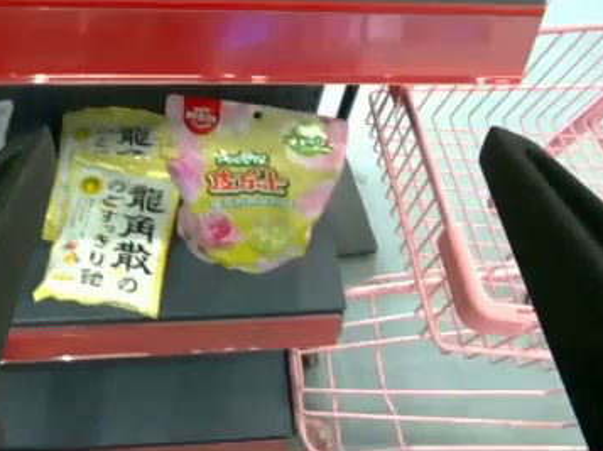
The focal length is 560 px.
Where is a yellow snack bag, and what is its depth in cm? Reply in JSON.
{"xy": [252, 156], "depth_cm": 51.9}
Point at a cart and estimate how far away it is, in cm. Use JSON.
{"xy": [399, 392], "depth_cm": 97.3}
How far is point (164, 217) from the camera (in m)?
0.63
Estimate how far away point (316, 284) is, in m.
0.61
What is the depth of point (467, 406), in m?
1.02
